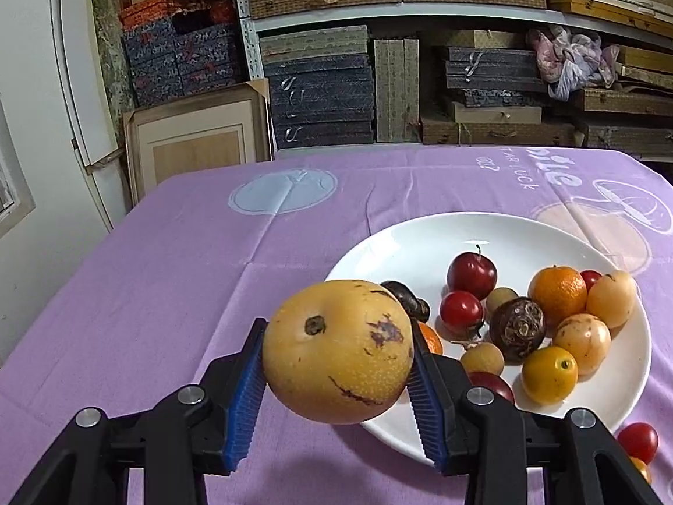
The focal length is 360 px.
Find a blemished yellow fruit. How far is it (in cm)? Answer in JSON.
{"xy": [336, 356], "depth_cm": 8.6}
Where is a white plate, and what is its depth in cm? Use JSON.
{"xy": [414, 253], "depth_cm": 32.7}
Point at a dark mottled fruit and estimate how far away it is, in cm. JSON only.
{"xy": [517, 324], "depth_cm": 21.4}
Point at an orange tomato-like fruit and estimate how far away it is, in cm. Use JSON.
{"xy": [560, 290], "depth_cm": 21.7}
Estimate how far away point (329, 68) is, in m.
1.20
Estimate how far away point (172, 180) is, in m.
0.65
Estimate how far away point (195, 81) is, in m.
1.30
